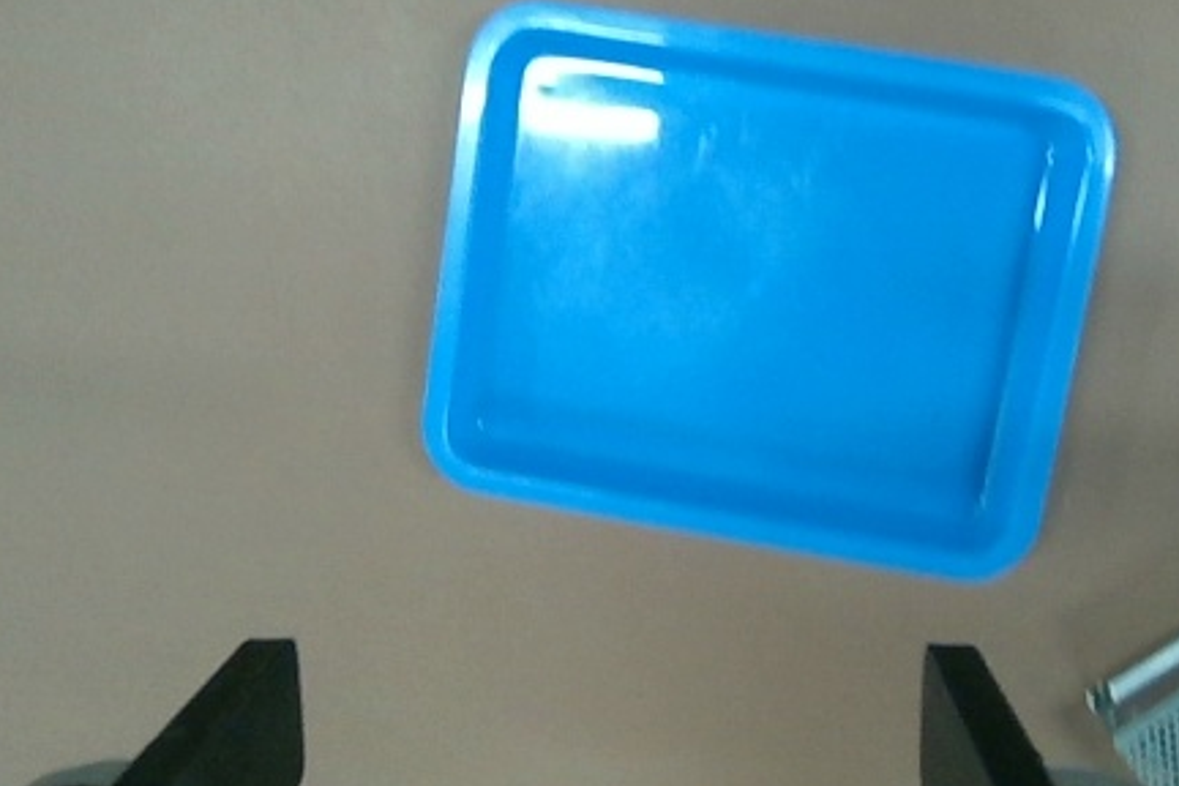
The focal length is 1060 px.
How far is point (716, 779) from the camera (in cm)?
61.6
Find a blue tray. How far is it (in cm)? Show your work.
Position in the image: (500, 429)
Edge pixels: (444, 236), (1080, 341)
Size in the image = √((1080 - 444)² + (341 - 236)²) = 645 px
Actual size ≈ 33.5 cm
Depth = focal length × actual size / size in the image = 1060 × 33.5 / 645 = 55.1 cm
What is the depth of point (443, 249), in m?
0.56
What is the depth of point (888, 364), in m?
0.58
